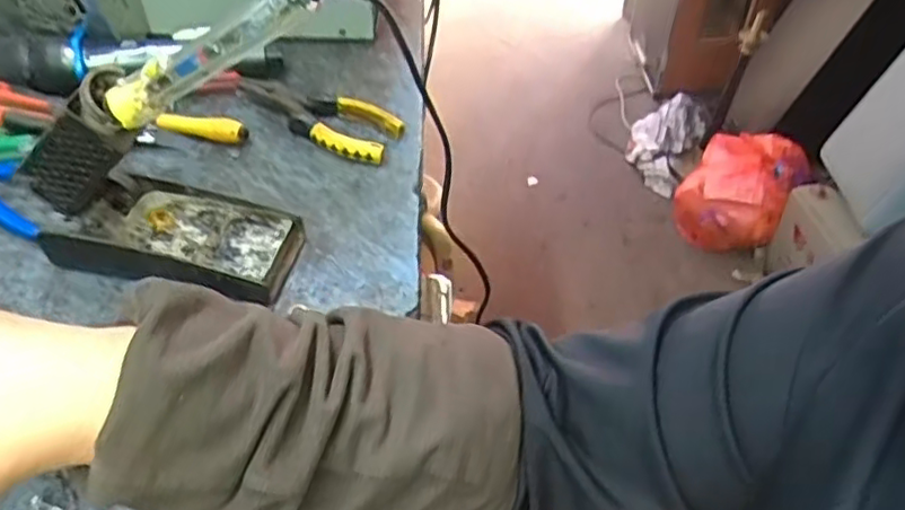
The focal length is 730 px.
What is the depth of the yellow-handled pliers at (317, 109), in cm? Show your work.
Edges: (245, 78), (398, 138)
True size across the line of sight ≈ 13.6 cm
Apparent size = √((398 − 245)² + (138 − 78)²) = 164 px
Depth = focal length × true size / apparent size = 730 × 13.6 / 164 = 60.5 cm
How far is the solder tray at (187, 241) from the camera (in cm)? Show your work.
Edges: (40, 230), (290, 275)
True size across the line of sight ≈ 17.3 cm
Apparent size = √((290 − 40)² + (275 − 230)²) = 254 px
Depth = focal length × true size / apparent size = 730 × 17.3 / 254 = 49.7 cm
